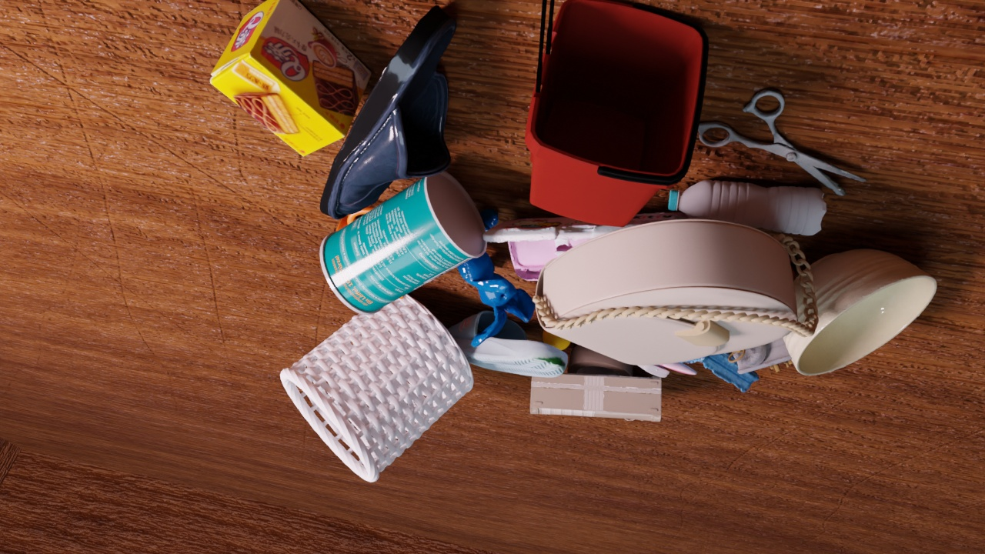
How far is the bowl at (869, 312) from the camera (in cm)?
71.2
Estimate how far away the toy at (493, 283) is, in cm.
82.3
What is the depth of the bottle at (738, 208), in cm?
66.2
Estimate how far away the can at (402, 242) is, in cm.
73.9
